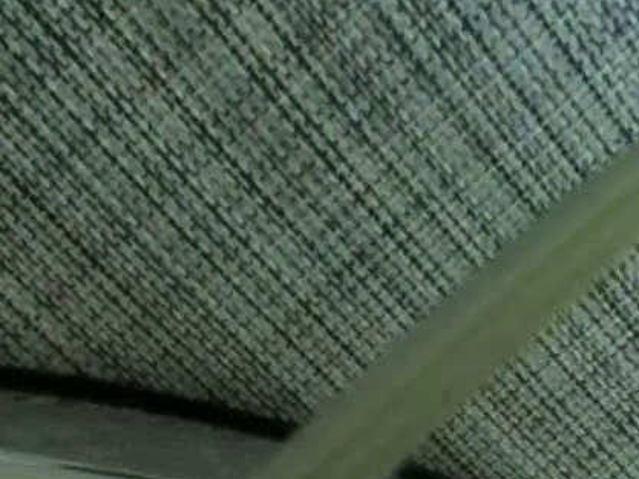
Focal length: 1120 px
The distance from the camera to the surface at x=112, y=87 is 8.2 in.
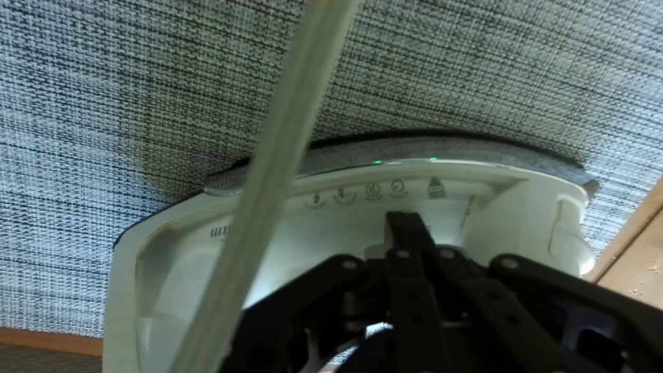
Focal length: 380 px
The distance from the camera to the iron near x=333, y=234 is 6.8 in.
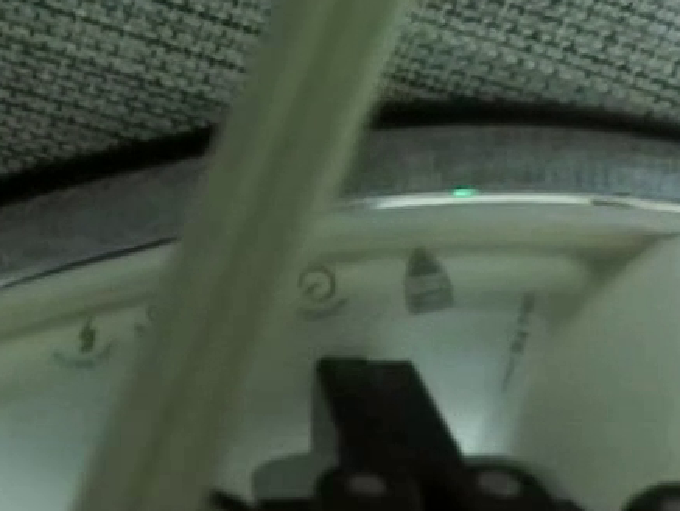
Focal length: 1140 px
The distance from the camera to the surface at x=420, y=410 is 6.0 in.
